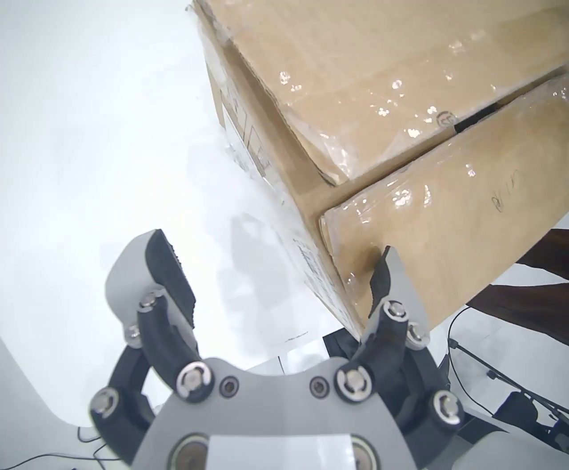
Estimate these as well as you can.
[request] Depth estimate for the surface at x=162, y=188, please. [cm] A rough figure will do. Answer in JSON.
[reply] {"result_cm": 25}
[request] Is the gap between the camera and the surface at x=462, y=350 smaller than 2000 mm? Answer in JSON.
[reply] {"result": true}
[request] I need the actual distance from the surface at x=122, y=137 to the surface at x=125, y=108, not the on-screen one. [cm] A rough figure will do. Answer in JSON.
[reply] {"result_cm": 3}
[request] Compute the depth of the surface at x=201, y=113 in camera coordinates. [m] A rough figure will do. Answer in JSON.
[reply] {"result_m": 0.25}
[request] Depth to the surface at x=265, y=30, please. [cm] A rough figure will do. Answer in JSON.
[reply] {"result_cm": 10}
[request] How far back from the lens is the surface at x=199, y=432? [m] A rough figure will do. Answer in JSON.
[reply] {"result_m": 0.05}
